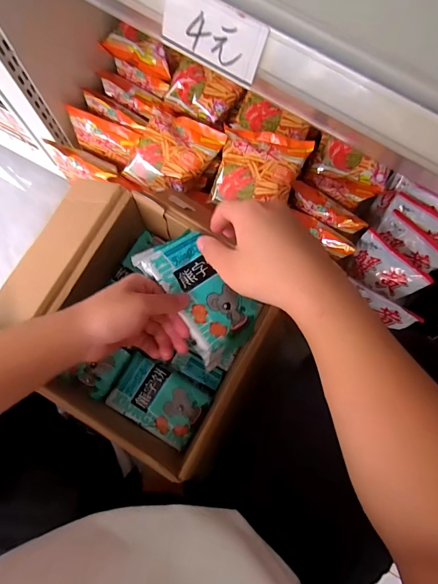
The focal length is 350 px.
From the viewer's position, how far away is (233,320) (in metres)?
0.404

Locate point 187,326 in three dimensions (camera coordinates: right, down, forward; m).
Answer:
(-0.035, 0.038, 0.386)

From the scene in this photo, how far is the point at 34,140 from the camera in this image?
669mm

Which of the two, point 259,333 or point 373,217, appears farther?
point 373,217

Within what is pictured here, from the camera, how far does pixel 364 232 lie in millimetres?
606

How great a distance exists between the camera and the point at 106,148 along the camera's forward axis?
0.623 m

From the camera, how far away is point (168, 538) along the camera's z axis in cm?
32.0

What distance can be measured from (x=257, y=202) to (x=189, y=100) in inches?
15.35

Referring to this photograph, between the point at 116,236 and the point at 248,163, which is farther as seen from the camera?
the point at 248,163

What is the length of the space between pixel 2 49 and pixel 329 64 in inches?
18.01

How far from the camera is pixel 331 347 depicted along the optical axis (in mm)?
265

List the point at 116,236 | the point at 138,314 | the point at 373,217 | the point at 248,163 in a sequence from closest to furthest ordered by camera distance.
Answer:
the point at 138,314 < the point at 116,236 < the point at 248,163 < the point at 373,217

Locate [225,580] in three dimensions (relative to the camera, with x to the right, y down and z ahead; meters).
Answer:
(0.005, 0.234, 0.285)

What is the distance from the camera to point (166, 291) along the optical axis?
0.390 m

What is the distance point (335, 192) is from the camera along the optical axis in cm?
61.9

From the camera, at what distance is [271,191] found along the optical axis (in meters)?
0.546

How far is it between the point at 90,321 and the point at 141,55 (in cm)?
49.6

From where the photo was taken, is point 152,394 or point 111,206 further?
point 152,394

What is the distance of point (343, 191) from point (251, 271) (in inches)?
16.12

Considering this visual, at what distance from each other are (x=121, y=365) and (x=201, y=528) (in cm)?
25.6

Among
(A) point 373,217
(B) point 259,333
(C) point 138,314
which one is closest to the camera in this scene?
(C) point 138,314

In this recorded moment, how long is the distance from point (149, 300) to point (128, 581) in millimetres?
235

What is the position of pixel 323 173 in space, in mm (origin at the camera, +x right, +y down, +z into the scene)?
(180, -204, 604)
